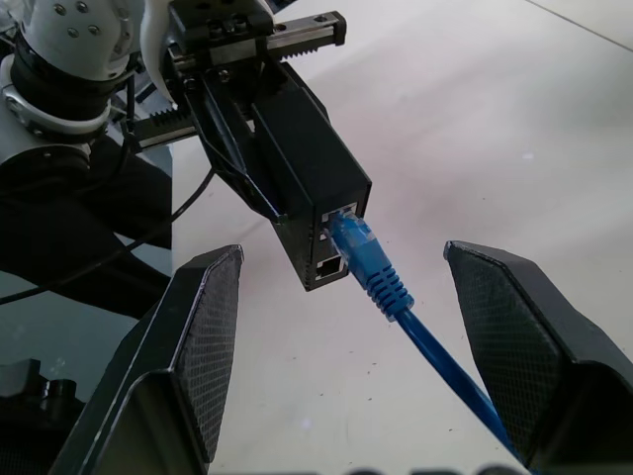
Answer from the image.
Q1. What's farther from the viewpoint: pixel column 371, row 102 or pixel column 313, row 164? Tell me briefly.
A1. The farther one is pixel column 371, row 102.

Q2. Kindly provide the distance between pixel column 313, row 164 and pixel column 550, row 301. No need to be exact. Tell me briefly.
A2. Estimated: 66 mm.

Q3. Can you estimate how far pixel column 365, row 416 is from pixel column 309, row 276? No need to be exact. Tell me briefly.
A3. Straight line: 107 mm.

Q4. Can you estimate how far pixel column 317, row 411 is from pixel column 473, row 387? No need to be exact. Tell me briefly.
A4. 148 mm or so.

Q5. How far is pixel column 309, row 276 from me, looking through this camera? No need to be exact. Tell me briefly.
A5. About 129 mm.

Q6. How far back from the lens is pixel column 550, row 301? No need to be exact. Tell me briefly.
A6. Around 66 mm.

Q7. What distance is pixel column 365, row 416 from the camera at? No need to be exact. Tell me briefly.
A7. It's 197 mm away.

